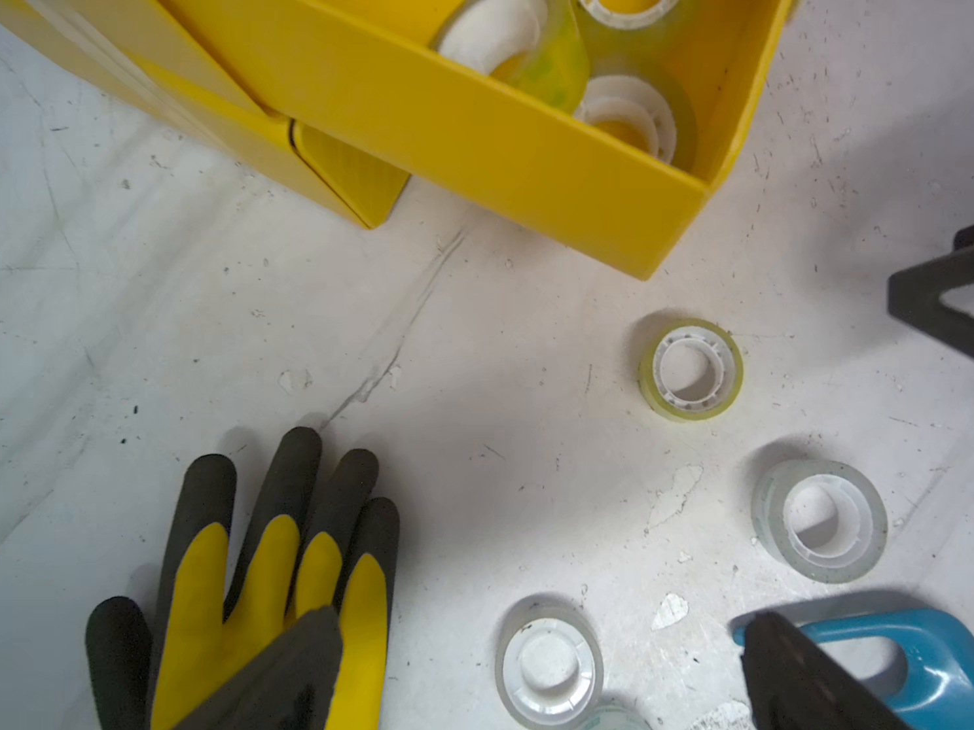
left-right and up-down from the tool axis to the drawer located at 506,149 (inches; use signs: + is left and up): [0.4, 3.5]
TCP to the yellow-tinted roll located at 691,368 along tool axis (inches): 5.0
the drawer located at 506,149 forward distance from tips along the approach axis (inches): 2.1
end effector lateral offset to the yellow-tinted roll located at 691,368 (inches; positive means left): -2.7
